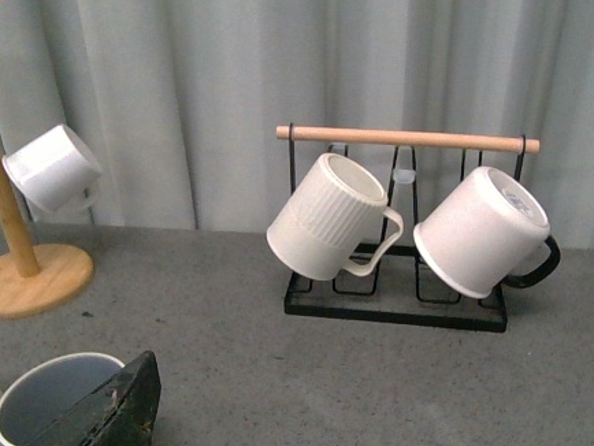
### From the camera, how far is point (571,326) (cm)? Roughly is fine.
53 cm.

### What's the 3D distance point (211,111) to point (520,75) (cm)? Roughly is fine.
35 cm.

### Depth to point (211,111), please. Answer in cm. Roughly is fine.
65 cm.

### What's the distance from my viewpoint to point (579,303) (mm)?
561 mm.

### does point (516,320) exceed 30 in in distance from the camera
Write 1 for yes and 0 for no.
0

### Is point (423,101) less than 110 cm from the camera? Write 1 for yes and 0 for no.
1

